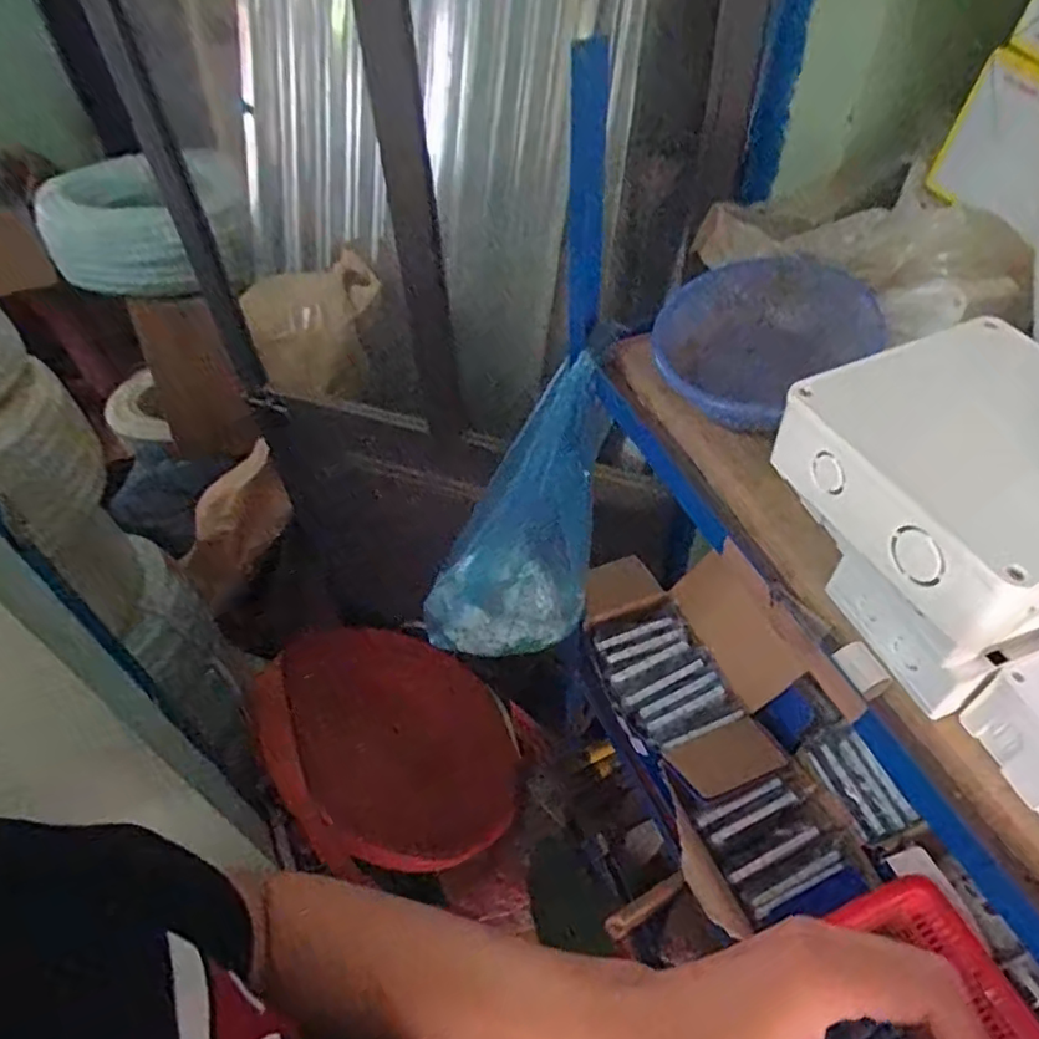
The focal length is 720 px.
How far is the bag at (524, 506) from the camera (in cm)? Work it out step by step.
Opposite edges: (594, 354), (437, 647)
True span ~ 35.5 cm
Apparent span = sqrt((594 - 437)**2 + (647 - 354)**2) = 332 px
Distance from the camera = focal length * true span / apparent span = 720 * 35.5 / 332 = 77.0 cm
